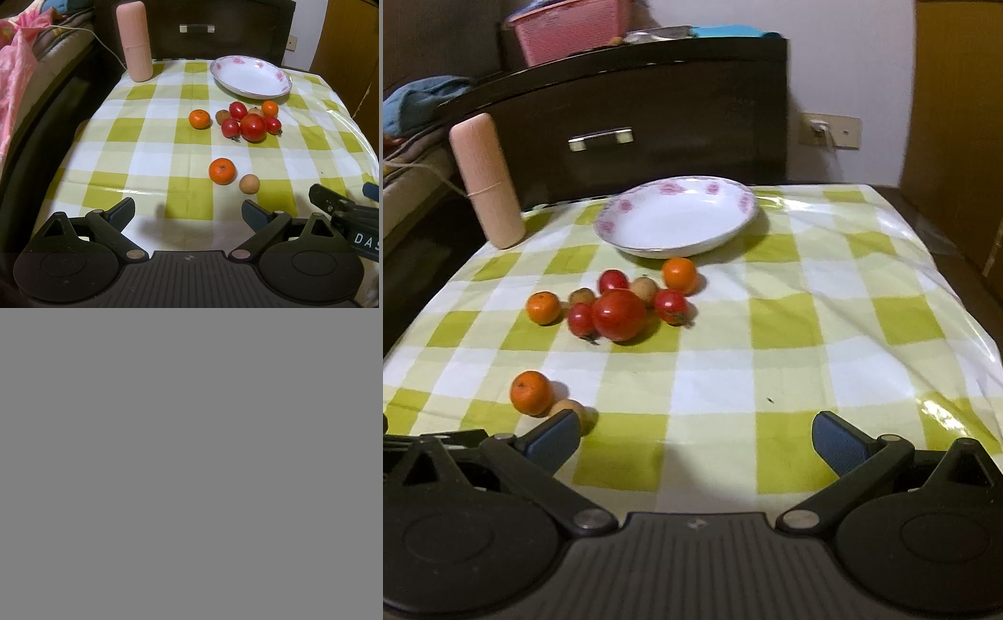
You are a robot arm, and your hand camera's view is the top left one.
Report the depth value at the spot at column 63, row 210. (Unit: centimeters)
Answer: Approximately 19.1 cm
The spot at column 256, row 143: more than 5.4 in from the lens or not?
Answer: Yes
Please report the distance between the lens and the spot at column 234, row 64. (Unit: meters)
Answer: Approximately 0.400 m
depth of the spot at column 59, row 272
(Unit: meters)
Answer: Approximately 0.039 m
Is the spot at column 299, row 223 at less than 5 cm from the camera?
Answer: No
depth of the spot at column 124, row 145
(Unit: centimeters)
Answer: Approximately 26.4 cm
